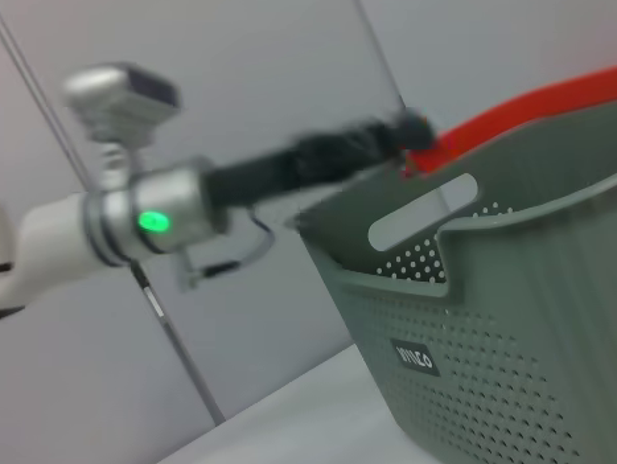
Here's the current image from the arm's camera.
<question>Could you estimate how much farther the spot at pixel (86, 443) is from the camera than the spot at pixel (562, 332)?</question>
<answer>Roughly 523 millimetres.</answer>
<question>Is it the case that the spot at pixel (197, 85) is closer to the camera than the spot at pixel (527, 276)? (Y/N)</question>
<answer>N.</answer>
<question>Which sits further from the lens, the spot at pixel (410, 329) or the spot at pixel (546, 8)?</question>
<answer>The spot at pixel (546, 8).</answer>
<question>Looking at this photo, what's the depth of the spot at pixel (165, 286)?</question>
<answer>Roughly 870 millimetres.</answer>
